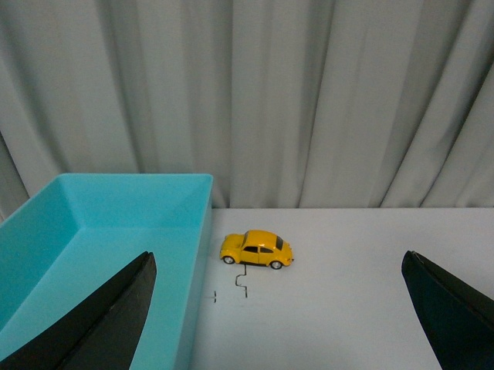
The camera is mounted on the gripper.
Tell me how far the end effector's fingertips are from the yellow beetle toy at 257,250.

33.7 cm.

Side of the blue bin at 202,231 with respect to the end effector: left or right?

Left.

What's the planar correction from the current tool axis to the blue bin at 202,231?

Left 6.0 cm and down 15.5 cm.

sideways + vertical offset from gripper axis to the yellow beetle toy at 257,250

Right 0.7 cm and down 22.2 cm.

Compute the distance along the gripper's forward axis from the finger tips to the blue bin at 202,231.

21.2 cm.

